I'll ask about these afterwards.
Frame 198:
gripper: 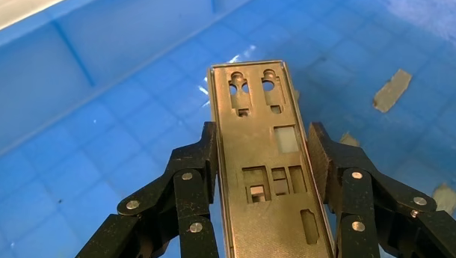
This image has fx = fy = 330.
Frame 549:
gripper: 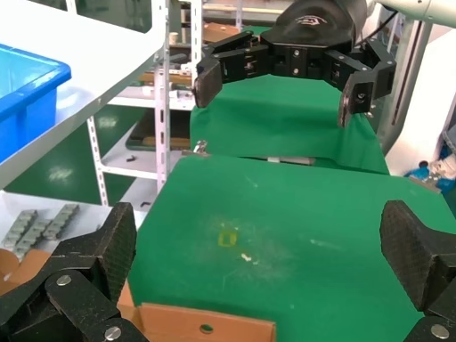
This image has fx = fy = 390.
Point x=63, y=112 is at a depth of 19 inches.
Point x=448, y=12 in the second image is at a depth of 21 inches.
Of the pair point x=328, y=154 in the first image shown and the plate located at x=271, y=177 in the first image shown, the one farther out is the plate located at x=271, y=177 in the first image shown.
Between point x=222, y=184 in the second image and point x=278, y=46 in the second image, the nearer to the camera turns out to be point x=278, y=46 in the second image.
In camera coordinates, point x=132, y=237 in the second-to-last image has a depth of 4 inches.
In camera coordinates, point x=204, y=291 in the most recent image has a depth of 23 inches.
